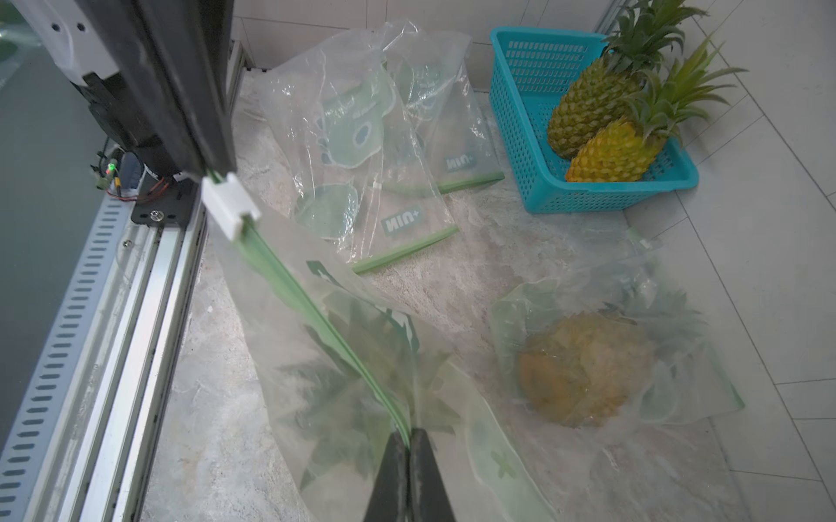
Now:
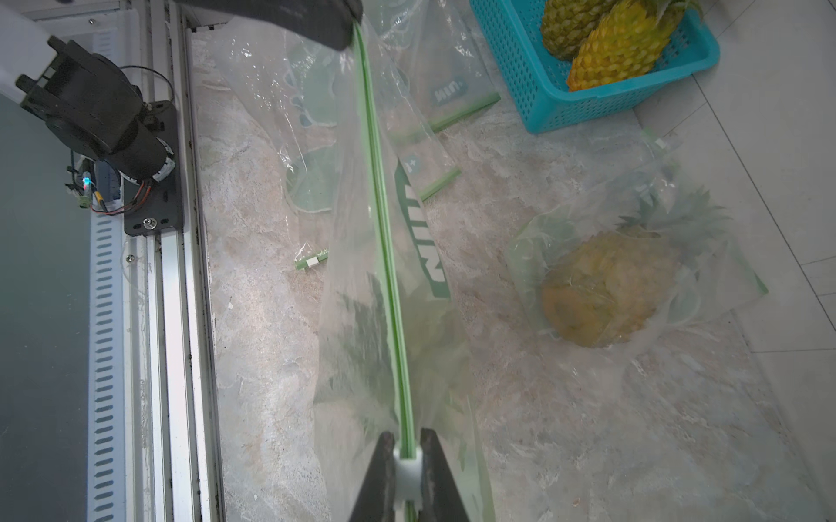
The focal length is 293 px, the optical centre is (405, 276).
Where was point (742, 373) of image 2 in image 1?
[719, 491]
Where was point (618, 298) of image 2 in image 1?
[592, 376]
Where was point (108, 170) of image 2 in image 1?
[135, 162]
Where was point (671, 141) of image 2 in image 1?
[654, 243]
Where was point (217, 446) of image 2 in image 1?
[151, 455]
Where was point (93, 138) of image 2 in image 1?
[125, 131]
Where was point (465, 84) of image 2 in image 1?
[474, 159]
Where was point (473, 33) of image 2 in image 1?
[488, 121]
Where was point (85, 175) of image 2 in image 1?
[112, 161]
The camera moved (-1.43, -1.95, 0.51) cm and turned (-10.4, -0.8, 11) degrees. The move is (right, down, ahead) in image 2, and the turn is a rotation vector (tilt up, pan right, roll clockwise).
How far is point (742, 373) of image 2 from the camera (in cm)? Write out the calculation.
In image 1: (719, 491)
Lens distortion: small, but non-square pixels can throw off triangulation
Depth by eye ≈ 40.9 cm
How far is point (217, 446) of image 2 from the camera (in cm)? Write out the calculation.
In image 1: (151, 455)
Lens distortion: small, but non-square pixels can throw off triangulation
Depth by eye ≈ 35.3 cm
